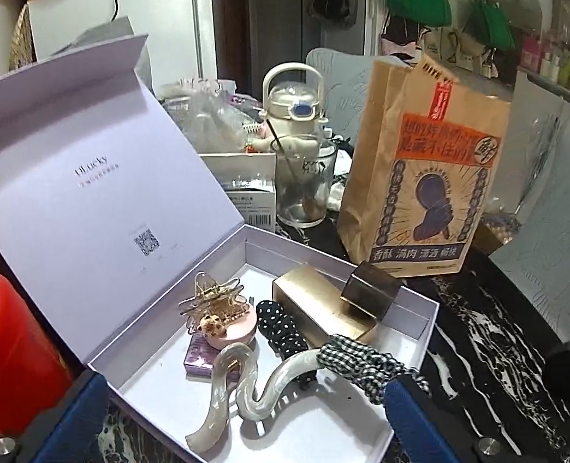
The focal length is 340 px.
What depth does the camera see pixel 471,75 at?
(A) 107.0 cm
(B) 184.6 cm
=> B
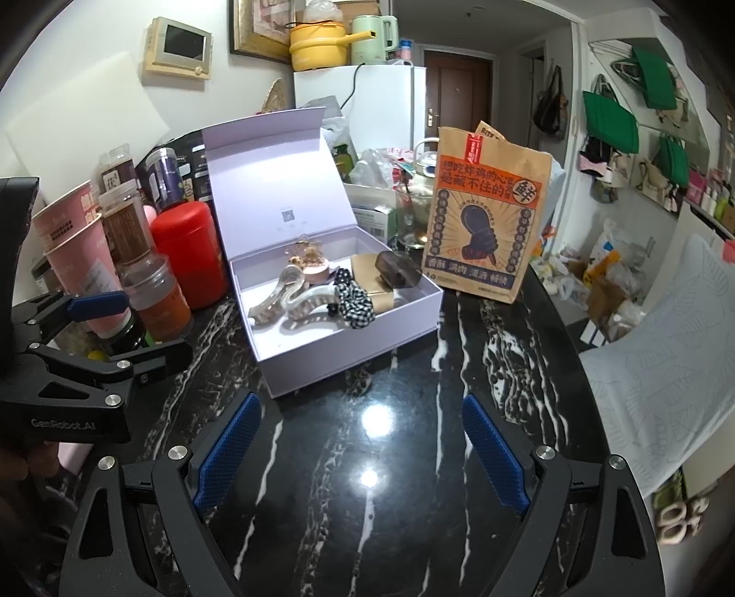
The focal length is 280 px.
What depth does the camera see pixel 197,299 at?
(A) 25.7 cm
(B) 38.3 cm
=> B
